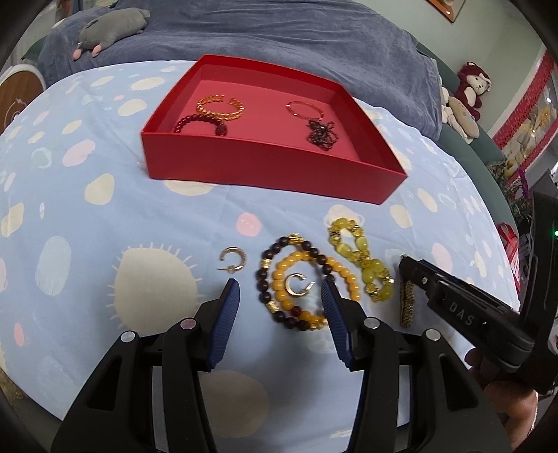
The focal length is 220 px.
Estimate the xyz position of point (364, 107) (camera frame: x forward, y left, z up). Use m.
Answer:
(0.418, -0.200, 0.278)

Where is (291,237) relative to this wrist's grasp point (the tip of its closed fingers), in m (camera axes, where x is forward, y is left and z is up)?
(0.032, -0.009, 0.027)

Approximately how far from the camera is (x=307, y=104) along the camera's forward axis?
312mm

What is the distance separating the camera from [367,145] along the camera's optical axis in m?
0.250

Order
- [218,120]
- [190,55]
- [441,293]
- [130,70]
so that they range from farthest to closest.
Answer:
[190,55] → [130,70] → [218,120] → [441,293]

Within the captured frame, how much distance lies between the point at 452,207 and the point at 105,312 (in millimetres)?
493

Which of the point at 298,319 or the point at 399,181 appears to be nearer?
the point at 298,319

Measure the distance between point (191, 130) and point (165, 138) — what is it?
0.088 meters

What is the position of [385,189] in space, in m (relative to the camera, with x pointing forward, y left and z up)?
(0.201, -0.110, 0.038)

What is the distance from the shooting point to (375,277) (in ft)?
0.550

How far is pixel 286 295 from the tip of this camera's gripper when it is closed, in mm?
17

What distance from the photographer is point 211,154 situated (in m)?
0.148

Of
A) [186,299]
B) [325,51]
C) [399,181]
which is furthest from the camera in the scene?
[325,51]

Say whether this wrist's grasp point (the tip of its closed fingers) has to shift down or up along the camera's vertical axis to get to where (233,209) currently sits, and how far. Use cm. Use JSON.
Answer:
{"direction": "up", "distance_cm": 4.9}

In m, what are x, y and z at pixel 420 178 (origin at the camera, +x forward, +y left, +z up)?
(0.309, -0.245, 0.084)

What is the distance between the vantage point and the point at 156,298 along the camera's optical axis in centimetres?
11.5

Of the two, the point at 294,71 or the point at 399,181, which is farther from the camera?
the point at 294,71

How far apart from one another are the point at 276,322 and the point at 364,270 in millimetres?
88

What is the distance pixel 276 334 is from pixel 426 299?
0.533ft

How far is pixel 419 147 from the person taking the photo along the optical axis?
1.314ft

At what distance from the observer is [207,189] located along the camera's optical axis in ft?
0.558

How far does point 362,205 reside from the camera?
0.215 meters

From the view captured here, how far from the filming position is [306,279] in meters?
0.153

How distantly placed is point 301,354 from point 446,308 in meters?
0.096

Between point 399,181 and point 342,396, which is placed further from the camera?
point 399,181

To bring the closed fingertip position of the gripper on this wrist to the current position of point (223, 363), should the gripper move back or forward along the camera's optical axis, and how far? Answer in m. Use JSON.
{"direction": "back", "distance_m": 0.024}

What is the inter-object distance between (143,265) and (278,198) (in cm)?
12.3
